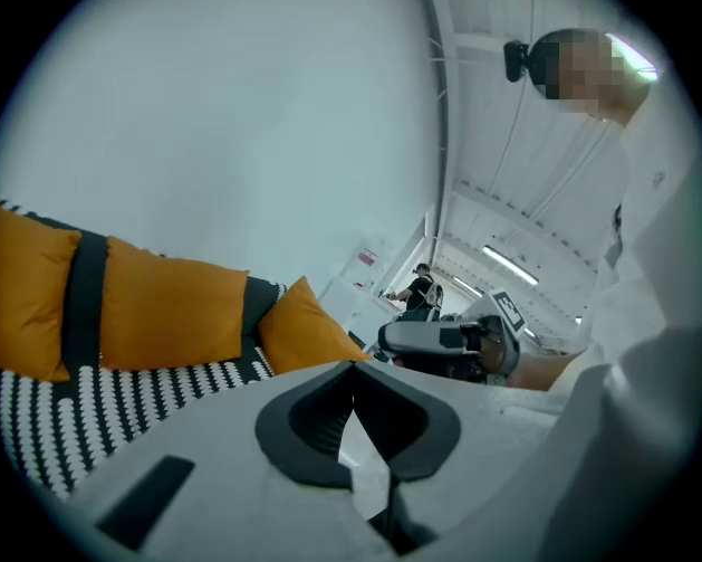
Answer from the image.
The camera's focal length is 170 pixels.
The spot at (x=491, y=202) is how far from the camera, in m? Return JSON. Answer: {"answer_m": 1.79}
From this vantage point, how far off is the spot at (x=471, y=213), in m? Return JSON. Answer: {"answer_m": 2.45}
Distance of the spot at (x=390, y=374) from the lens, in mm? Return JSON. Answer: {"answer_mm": 86}
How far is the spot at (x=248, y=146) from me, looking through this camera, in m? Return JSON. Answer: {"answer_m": 0.46}
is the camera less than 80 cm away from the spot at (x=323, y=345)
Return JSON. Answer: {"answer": true}
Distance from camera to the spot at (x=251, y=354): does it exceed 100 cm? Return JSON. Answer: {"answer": false}
